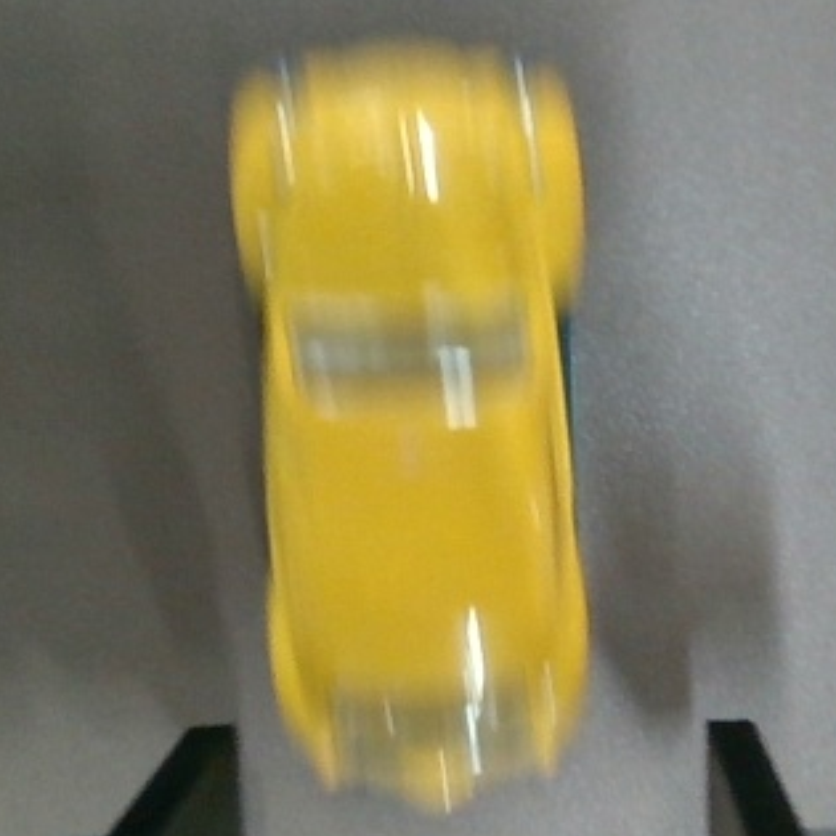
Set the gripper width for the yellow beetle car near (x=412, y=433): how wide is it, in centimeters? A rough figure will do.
approximately 4 cm
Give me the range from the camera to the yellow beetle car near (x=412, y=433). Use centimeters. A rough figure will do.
approximately 12 cm
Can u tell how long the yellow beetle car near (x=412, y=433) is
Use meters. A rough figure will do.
approximately 0.10 m
